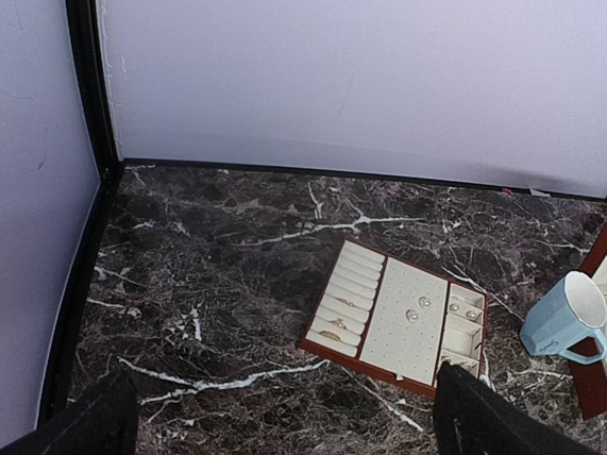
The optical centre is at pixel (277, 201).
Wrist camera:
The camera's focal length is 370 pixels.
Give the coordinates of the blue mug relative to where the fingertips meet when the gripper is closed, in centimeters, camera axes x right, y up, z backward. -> 33.1, -7.7, -21.8
